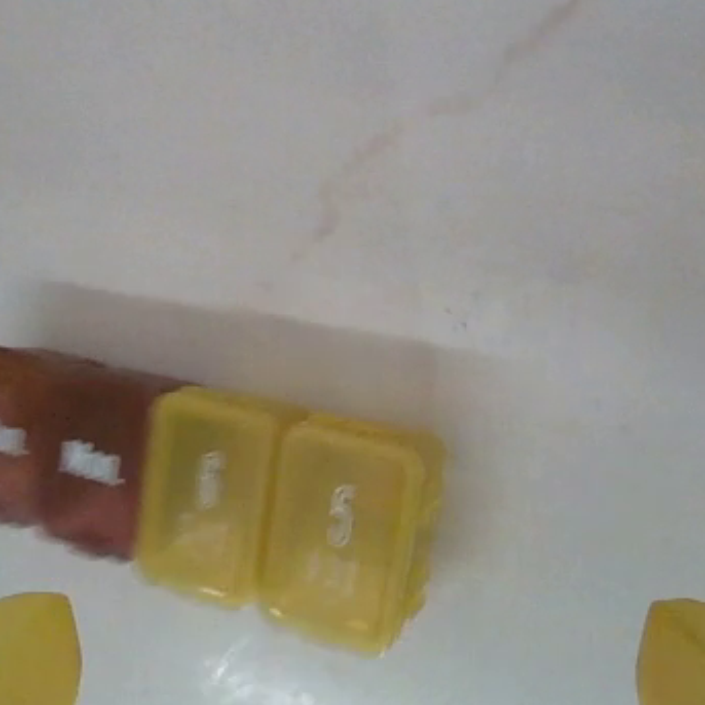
> how far do I still have to push forward to be even with the yellow box at (358, 490)
In millimetres, please. Roughly is fine. Say it as you would aloud.
Fifty-three millimetres
